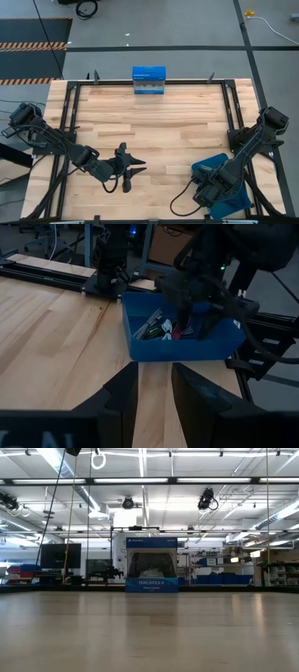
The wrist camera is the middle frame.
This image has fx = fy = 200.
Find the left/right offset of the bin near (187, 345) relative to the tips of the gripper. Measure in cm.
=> 9.0 cm right, roughly.
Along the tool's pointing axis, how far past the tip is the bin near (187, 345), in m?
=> 0.288 m forward.
